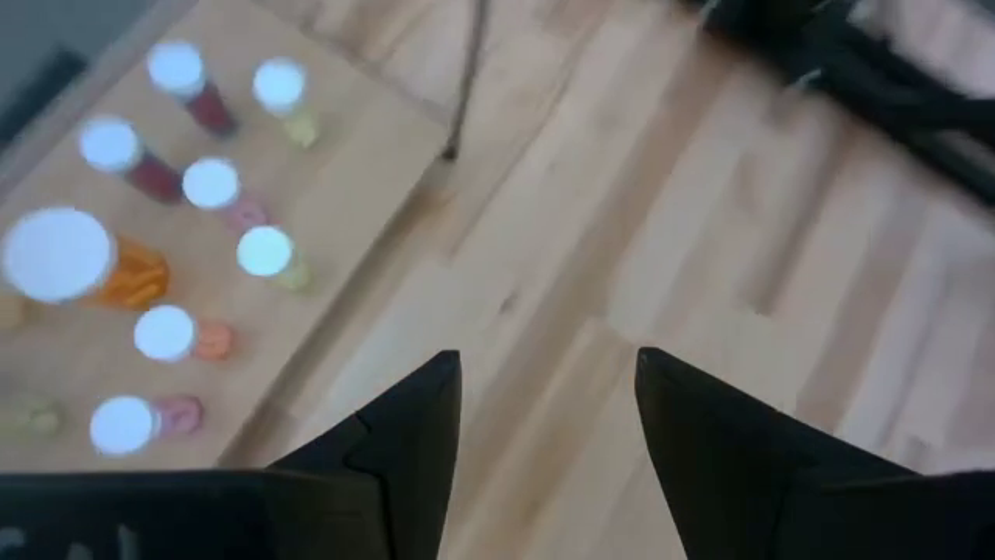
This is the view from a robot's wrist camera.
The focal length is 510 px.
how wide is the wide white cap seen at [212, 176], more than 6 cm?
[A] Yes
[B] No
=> [B]
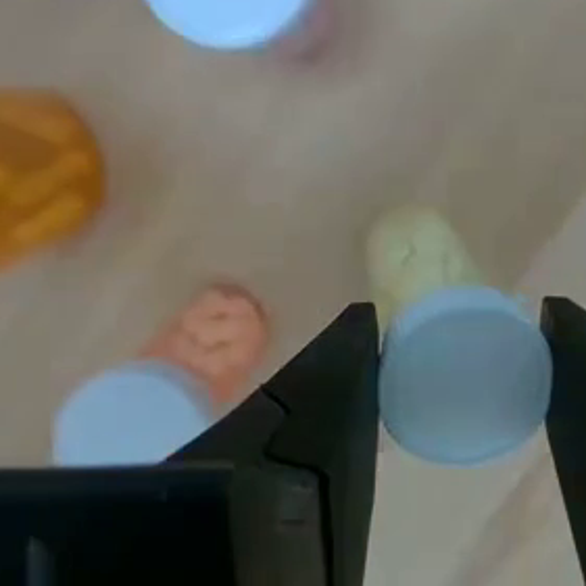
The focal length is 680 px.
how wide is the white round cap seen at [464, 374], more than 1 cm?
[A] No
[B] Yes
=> [B]
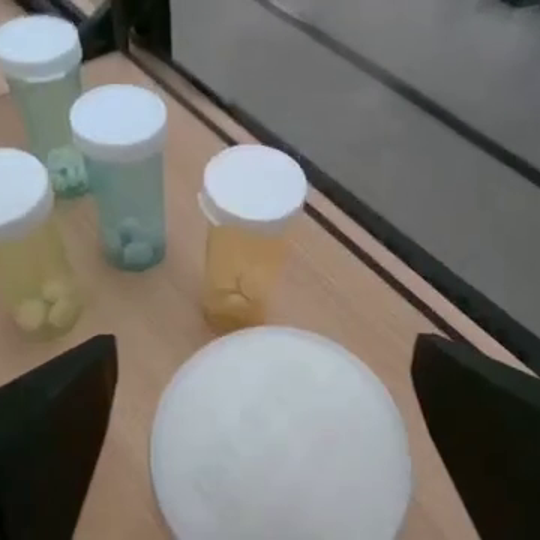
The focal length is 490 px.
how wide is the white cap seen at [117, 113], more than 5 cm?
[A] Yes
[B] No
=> [B]
